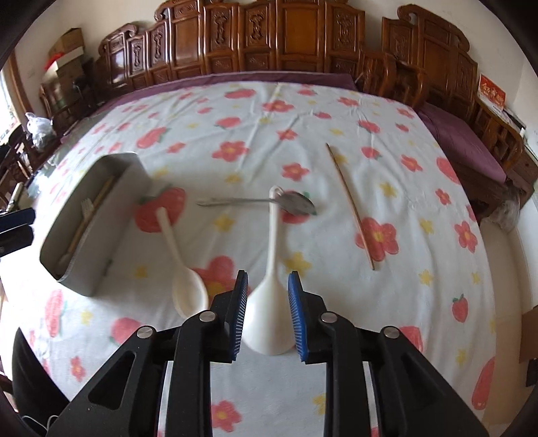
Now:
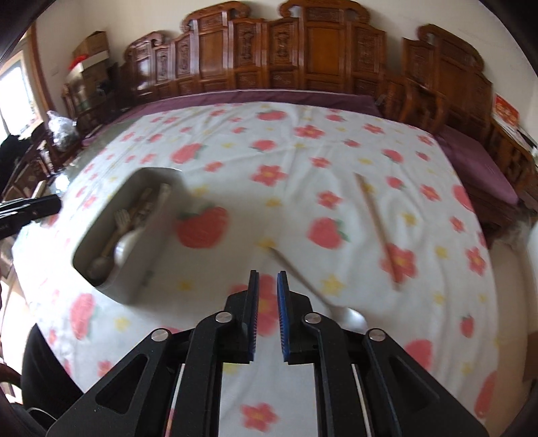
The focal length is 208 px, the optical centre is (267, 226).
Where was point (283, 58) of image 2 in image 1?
[257, 40]
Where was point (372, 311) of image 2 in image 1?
[346, 294]
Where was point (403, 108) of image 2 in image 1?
[382, 83]
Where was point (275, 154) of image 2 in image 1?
[239, 130]
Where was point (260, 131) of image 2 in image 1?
[226, 109]
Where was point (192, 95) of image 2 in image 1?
[166, 83]
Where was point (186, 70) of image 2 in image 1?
[160, 59]
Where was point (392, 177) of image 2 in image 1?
[368, 148]
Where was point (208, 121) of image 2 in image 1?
[176, 105]
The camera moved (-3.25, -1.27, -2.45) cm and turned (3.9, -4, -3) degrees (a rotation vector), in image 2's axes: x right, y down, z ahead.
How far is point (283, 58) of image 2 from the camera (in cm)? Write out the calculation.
In image 1: (257, 40)
Lens distortion: too large to triangulate
Depth: about 90.1 cm
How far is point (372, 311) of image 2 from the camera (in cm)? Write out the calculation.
In image 1: (346, 294)
Lens distortion: too large to triangulate
Depth: about 19.4 cm
